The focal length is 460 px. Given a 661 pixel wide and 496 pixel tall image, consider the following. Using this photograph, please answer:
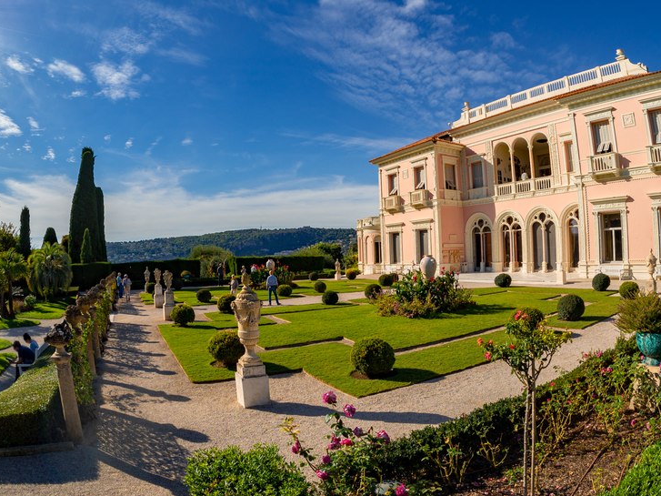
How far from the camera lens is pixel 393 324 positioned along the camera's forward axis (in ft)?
48.8

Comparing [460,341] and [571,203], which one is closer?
[460,341]

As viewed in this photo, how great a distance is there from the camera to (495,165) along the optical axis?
31342 mm

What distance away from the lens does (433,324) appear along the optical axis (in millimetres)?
14509

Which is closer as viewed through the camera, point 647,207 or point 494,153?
point 647,207

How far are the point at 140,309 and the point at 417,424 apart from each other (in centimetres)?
2087

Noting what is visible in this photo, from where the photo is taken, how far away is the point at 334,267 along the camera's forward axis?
5313 centimetres

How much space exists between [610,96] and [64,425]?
27912 mm

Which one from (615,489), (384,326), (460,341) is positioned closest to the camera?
(615,489)

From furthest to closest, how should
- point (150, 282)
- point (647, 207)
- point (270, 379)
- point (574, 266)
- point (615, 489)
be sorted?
1. point (150, 282)
2. point (574, 266)
3. point (647, 207)
4. point (270, 379)
5. point (615, 489)

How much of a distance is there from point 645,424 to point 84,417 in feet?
27.6

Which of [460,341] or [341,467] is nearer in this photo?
[341,467]

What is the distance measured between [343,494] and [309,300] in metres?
20.2

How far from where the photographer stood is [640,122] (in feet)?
75.7

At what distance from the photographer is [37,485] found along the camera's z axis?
555 cm

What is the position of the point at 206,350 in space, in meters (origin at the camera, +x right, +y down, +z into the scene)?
(-3.35, 2.81, 12.62)

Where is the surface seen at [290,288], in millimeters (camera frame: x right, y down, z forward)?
(-2288, 2342, 26775)

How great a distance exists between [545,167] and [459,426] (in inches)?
1180

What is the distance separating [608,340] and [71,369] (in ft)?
38.3

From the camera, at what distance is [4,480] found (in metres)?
5.72

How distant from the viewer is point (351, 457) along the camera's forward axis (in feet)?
14.0

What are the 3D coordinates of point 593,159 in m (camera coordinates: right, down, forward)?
(14.44, -4.83, 24.40)

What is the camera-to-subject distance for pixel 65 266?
105 feet
